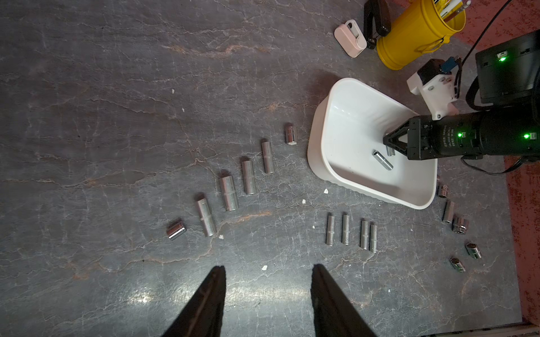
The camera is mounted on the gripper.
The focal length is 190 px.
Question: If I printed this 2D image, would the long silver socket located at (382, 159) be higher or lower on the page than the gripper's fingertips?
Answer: The long silver socket located at (382, 159) is higher in the 2D image.

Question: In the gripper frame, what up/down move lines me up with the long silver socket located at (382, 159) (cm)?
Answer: In gripper coordinates, the vertical correction needed to align with the long silver socket located at (382, 159) is 7.1 cm down.

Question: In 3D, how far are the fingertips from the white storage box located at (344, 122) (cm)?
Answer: The distance separating the white storage box located at (344, 122) from the fingertips is 34.1 cm.

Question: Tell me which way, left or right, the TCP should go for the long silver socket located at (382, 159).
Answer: To line up with the long silver socket located at (382, 159), the gripper must shift right.

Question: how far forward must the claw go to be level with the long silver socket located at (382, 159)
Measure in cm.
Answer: The remaining forward travel before the fingers are even with the long silver socket located at (382, 159) is 28.6 cm.

